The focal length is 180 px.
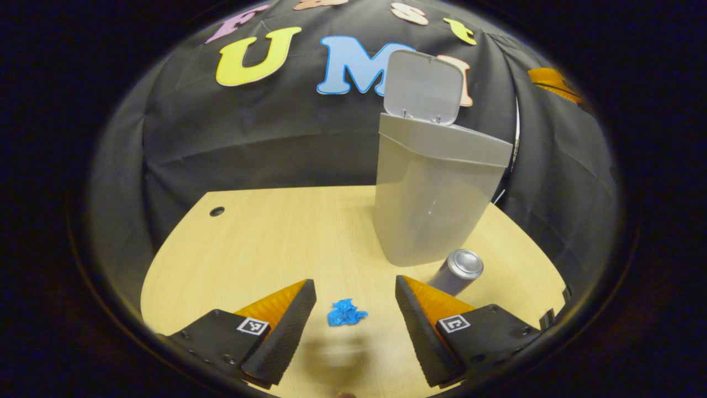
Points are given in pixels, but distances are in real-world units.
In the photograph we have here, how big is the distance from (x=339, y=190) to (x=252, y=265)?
0.387 meters

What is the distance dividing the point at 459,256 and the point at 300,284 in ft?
0.709

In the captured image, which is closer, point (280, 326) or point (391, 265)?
point (280, 326)

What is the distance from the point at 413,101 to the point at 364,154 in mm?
345

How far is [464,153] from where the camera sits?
19.0cm

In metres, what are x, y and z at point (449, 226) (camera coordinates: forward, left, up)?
(0.272, -0.167, -0.040)

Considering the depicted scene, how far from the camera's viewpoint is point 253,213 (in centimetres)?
45.5

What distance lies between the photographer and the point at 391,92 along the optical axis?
29.7 centimetres

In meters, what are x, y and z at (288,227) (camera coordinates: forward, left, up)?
(0.413, 0.161, -0.060)

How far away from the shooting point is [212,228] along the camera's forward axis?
1.242 feet

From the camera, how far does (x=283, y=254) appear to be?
336 millimetres

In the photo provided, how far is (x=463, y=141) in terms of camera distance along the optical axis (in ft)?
0.593

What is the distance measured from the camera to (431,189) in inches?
8.84

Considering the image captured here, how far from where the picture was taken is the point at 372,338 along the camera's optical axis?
19.0 cm

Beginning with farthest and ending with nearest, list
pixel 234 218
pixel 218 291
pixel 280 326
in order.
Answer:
pixel 234 218
pixel 218 291
pixel 280 326

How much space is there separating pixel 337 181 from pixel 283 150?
24.9 cm

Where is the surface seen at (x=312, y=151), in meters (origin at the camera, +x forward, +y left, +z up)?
(0.605, 0.149, 0.227)

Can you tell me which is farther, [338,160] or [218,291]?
[338,160]

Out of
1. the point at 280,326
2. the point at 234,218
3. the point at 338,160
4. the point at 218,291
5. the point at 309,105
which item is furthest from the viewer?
the point at 338,160

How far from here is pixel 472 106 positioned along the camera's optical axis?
52.6 centimetres

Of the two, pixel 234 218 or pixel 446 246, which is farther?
pixel 234 218

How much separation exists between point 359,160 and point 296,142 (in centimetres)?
24.6

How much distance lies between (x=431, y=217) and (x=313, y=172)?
51.3 cm
